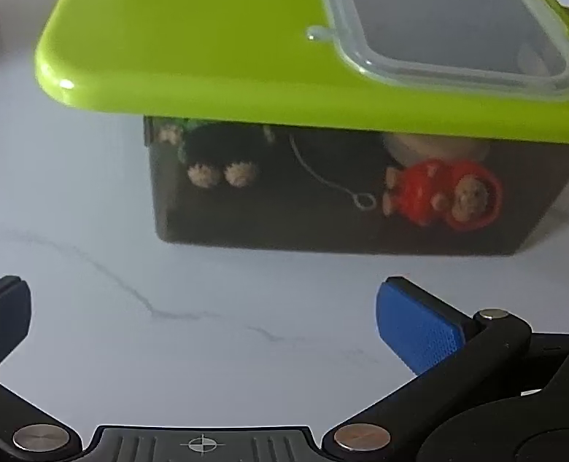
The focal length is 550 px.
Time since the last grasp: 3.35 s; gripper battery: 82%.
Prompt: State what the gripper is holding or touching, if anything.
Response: Nothing

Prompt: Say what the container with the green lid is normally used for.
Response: Storing small items

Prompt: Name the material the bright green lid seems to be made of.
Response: Plastic

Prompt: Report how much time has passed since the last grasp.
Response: It has been 3.35 s since the last grasp.

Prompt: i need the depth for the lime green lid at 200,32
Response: 27.1 centimeters

